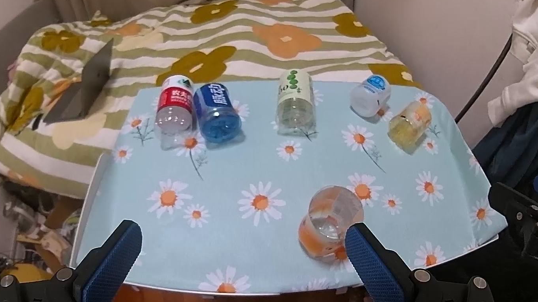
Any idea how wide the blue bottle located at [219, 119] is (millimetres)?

About 57 millimetres.

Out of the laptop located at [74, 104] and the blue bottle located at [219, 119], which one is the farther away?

Looks like the laptop.

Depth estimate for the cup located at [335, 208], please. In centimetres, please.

Estimated at 27.7 centimetres.

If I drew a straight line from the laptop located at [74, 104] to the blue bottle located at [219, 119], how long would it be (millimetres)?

The distance is about 763 millimetres.

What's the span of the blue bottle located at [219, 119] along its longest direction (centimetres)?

Maybe 10.1 centimetres.

